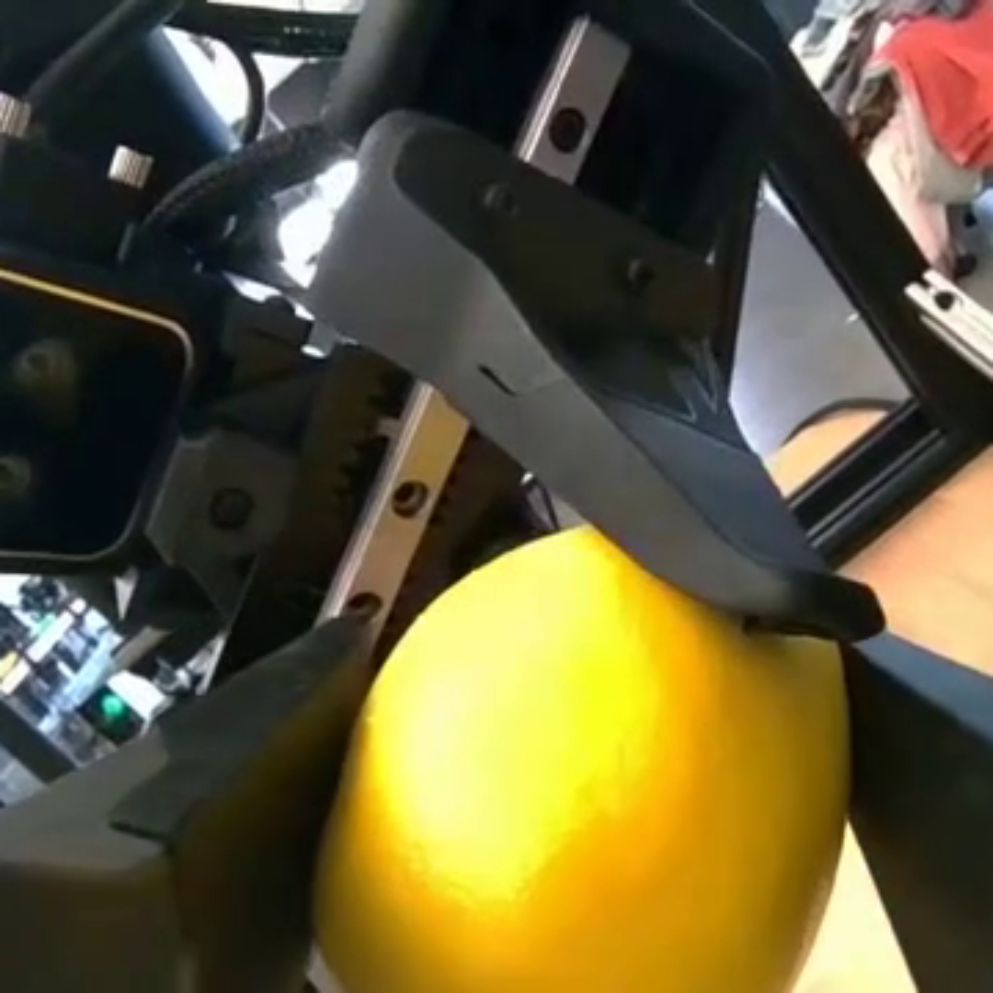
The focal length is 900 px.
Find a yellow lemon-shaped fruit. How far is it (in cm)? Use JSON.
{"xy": [591, 809], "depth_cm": 7.4}
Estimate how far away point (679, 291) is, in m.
0.14
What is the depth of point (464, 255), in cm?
11.0
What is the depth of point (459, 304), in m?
0.11
